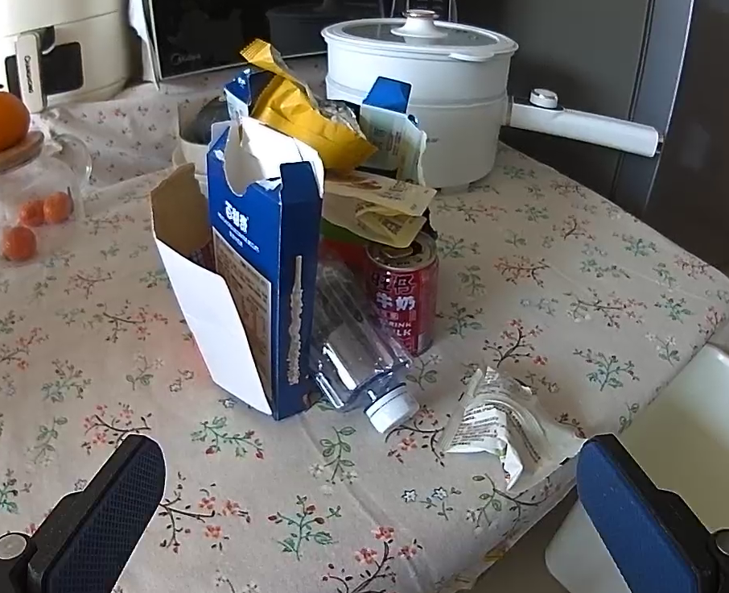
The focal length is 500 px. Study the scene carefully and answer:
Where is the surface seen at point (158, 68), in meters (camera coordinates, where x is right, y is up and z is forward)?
(-0.276, 0.303, 0.569)

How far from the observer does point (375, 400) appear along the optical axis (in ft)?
1.00

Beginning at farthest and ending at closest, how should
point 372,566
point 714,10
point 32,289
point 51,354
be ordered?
point 714,10, point 32,289, point 51,354, point 372,566

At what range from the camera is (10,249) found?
45.6 cm

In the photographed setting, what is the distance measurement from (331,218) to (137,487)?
255 mm

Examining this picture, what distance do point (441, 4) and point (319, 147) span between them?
495mm

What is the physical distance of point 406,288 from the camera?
0.33 metres

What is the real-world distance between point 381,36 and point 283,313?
40.9 centimetres

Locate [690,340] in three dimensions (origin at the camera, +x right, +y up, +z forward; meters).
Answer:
(0.297, -0.040, 0.377)

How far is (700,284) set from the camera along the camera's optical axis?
44.1 cm

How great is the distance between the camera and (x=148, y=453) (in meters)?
0.10

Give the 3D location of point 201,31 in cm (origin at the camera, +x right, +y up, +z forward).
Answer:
(-21.9, 35.2, 56.6)

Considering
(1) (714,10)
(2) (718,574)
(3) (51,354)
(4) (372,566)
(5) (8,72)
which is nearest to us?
(2) (718,574)

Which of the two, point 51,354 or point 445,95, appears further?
point 445,95

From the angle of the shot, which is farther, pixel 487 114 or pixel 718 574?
pixel 487 114

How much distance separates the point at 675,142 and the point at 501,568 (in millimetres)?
630

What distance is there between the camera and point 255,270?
276 mm

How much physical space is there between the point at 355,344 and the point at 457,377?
0.317 ft

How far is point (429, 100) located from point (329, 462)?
1.236 feet

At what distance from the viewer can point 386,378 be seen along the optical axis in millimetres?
304

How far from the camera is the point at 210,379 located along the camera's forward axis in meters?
0.35

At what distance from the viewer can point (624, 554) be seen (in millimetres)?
77

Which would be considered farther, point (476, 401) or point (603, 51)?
point (603, 51)
